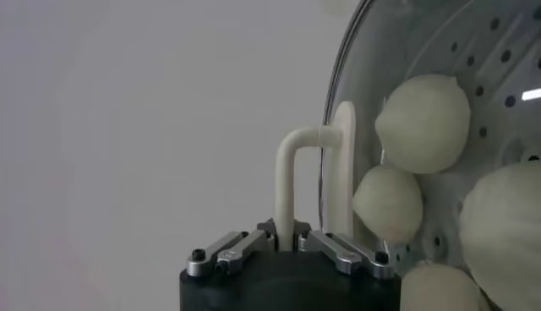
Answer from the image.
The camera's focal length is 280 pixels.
Point (25,211) has a depth from the camera of 48.8 cm.
Point (119,220) has a depth from the camera of 49.2 cm.
Point (56,194) has a depth from the camera of 48.9 cm.
Point (126,270) has a depth from the camera of 49.1 cm.
Point (126,204) has a depth from the camera of 49.3 cm.
Point (160,268) has a depth from the camera of 49.3 cm.
In this image, the depth of point (304,19) is roughly 50.0 cm.
